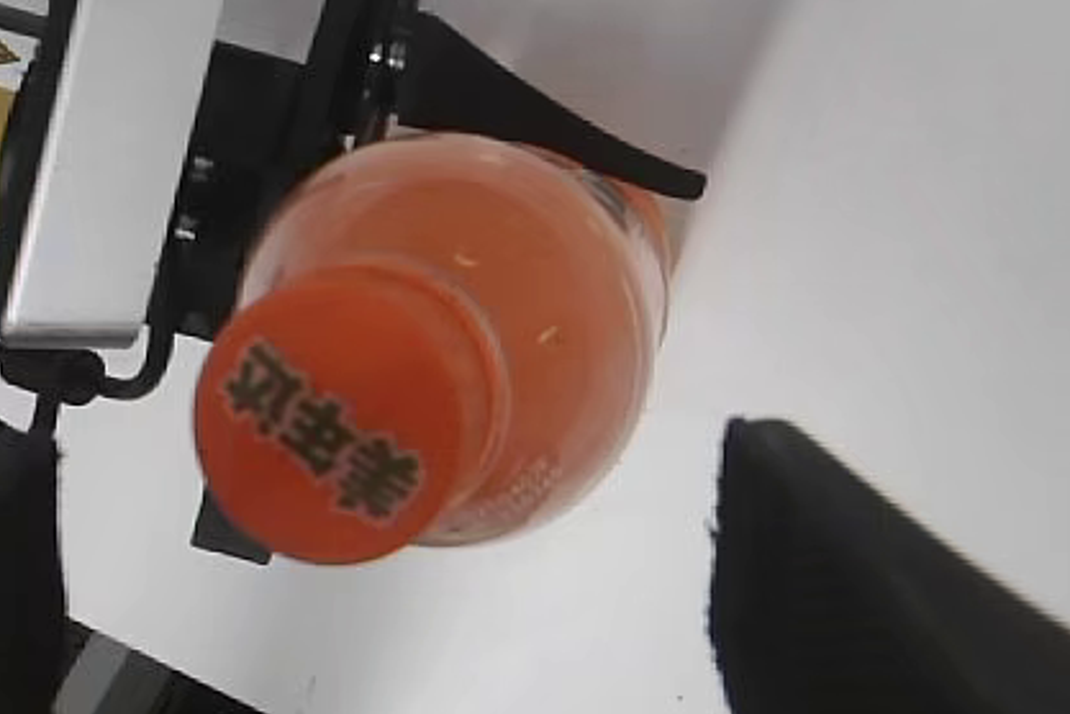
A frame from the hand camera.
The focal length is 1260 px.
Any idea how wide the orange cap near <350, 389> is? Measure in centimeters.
Approximately 3.4 cm.
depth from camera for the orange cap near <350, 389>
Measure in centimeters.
Around 12.8 cm.
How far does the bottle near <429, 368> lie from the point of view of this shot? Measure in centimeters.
Approximately 12.8 cm.
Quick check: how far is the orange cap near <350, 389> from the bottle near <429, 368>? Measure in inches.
Roughly 0.3 in in a straight line.
